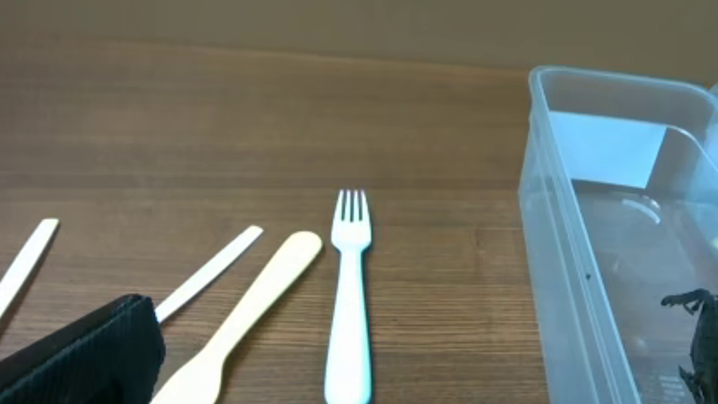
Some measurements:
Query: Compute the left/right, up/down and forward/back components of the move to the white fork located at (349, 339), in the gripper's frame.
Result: Left 42 millimeters, down 157 millimeters and forward 142 millimeters
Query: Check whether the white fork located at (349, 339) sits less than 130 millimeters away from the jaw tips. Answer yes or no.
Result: No
